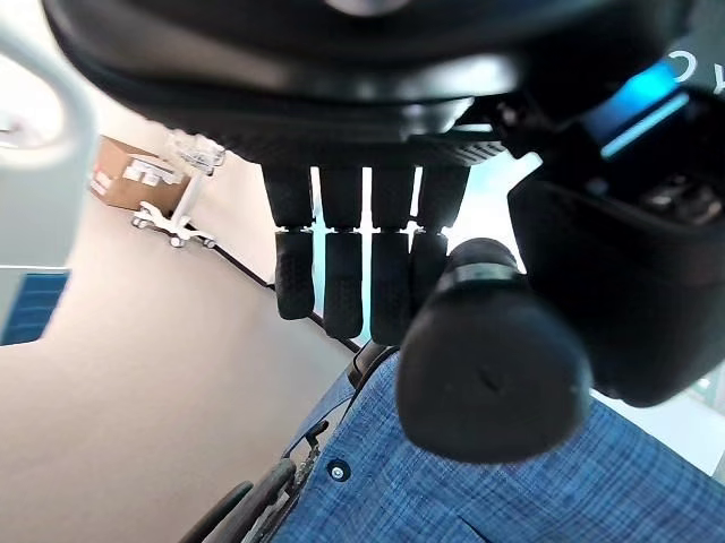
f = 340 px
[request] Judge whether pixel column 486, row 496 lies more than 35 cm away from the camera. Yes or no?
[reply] No.
